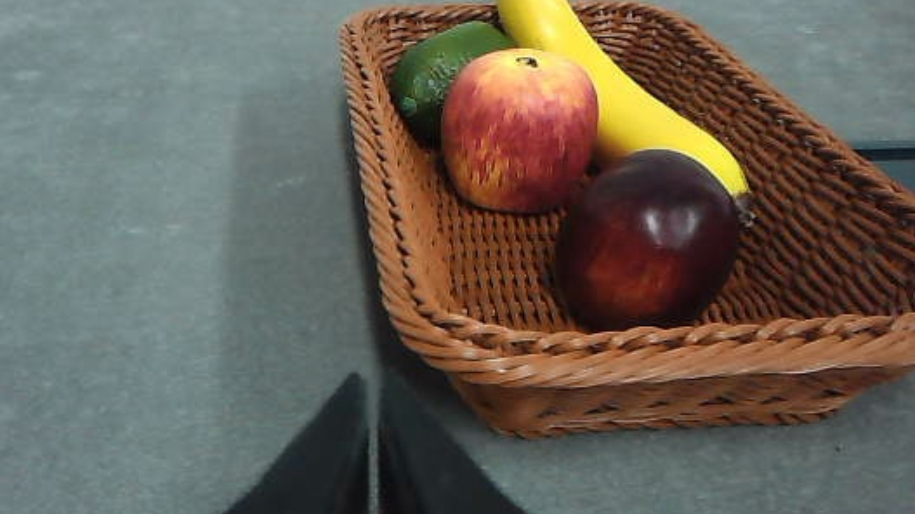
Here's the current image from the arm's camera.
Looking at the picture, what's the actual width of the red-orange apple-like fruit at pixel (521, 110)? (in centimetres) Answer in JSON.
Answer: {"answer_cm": 6.7}
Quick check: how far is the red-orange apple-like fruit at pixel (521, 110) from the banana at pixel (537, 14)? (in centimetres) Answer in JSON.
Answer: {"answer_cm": 10.4}
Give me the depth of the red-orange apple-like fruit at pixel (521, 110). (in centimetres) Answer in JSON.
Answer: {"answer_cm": 32.8}
